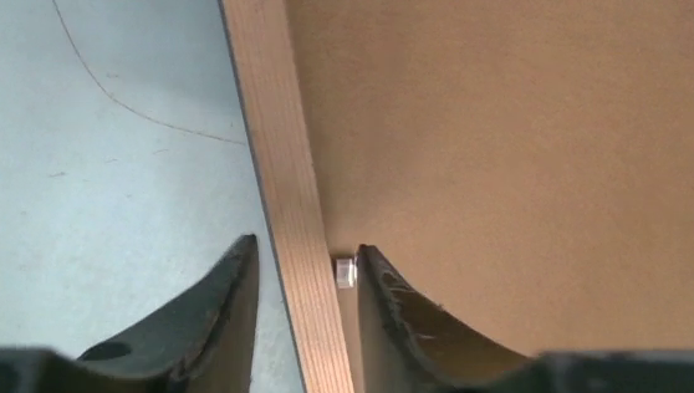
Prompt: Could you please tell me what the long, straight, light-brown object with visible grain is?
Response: It appears to be a strip of wood.

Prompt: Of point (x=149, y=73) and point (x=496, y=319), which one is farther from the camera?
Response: point (x=496, y=319)

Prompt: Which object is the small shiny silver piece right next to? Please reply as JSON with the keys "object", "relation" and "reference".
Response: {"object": "small shiny silver piece", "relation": "next to", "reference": "wooden strip"}

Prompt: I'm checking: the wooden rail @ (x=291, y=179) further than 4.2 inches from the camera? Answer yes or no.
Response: yes

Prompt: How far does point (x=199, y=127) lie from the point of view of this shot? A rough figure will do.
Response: 7 inches

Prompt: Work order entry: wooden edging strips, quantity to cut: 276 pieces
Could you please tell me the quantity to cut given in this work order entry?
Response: The quantity to cut is 276 pieces.

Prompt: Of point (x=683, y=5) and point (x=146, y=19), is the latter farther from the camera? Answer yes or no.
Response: no

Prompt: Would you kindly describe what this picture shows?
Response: A gripper's two dark fingers are positioned around the edge of a brown panel with a wooden strip and a small silver piece, beside a pale, scuffed surface.

